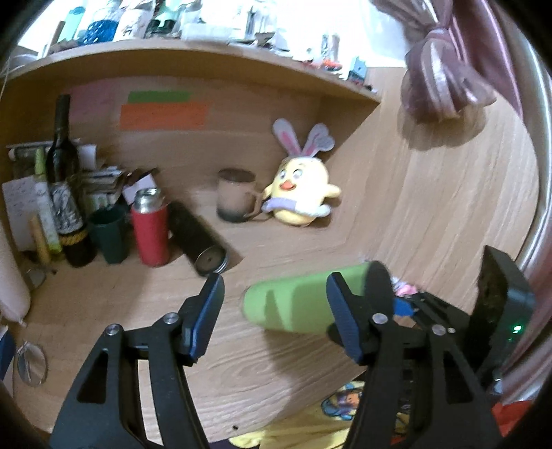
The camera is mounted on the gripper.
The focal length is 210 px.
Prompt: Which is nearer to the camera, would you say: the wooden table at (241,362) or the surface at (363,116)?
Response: The wooden table at (241,362).

